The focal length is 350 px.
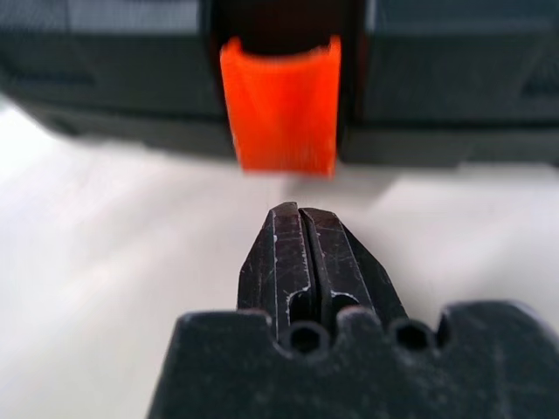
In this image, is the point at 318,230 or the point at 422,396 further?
the point at 318,230

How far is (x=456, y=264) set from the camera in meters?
0.100

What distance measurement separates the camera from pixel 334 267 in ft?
0.225

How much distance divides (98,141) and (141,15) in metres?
0.088

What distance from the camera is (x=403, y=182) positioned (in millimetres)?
112

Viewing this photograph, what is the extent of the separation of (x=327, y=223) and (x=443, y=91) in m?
0.040

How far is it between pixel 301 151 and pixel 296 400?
57 millimetres

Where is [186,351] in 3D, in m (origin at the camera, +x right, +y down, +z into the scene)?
(-0.014, 0.022, 0.053)

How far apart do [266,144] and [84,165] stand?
0.094 m

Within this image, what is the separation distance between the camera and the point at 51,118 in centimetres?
13.4

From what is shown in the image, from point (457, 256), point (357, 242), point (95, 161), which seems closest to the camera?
point (357, 242)

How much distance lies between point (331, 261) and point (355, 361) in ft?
0.072

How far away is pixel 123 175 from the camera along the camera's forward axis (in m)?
0.135

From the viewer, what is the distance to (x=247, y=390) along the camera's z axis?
48 mm

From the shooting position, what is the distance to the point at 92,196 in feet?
0.438

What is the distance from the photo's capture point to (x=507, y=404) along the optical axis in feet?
0.147

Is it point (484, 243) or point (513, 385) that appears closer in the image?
point (513, 385)

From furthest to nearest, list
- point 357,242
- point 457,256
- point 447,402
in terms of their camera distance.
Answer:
point 457,256 → point 357,242 → point 447,402

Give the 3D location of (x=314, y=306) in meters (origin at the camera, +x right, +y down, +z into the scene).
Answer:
(0.008, 0.019, 0.066)

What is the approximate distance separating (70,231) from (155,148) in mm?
45

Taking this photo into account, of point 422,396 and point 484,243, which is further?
point 484,243

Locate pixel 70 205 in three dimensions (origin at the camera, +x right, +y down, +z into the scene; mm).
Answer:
(-80, -1, 133)

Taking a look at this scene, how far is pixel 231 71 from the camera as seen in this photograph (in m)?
0.073
